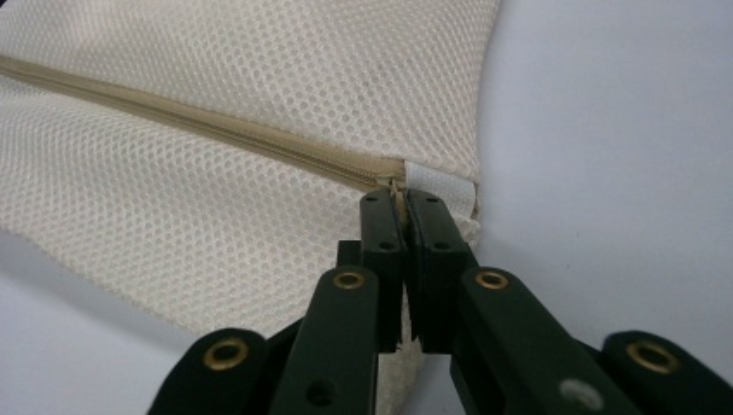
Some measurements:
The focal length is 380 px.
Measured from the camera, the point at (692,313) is 103 mm away.
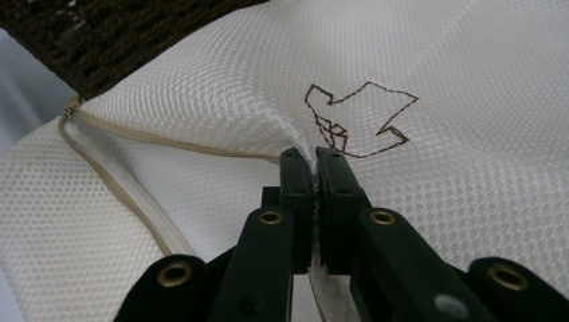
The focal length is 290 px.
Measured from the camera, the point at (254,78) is 143 mm away.
